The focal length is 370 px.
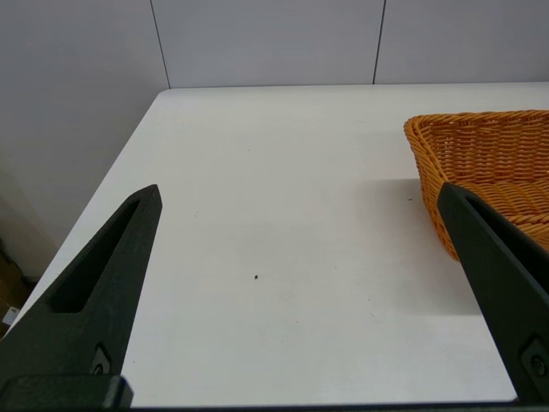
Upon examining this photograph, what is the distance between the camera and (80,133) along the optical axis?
0.769m

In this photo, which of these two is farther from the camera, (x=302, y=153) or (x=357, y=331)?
(x=302, y=153)

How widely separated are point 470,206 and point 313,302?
0.255 metres

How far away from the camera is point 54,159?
81.5 cm

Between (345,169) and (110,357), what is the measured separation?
44.4 cm

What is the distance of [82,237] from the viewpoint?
1.332 feet

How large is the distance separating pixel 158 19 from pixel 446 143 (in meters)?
0.500

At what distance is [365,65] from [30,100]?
0.647 m

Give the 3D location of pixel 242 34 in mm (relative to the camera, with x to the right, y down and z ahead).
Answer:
(-55, -295, 637)

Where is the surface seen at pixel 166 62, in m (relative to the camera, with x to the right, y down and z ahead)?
(-0.195, -0.260, 0.670)

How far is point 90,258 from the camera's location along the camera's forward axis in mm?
87

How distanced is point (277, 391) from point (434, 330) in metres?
0.145

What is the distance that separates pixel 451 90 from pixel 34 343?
757mm

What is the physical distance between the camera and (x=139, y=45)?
649 mm

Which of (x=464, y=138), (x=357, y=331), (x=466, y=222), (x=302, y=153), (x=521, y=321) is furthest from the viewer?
(x=302, y=153)

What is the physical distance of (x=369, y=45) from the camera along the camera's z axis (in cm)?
65.1

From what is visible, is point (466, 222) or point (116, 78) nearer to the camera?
point (466, 222)

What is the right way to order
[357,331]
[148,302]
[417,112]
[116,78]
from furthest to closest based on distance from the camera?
[116,78], [417,112], [148,302], [357,331]

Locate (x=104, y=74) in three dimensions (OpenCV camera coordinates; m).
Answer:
(-0.315, -0.243, 0.684)

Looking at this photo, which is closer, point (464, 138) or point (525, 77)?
point (464, 138)

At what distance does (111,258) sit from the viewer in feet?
0.281

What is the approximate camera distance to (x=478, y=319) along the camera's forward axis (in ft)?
1.058

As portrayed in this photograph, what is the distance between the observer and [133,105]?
0.726m
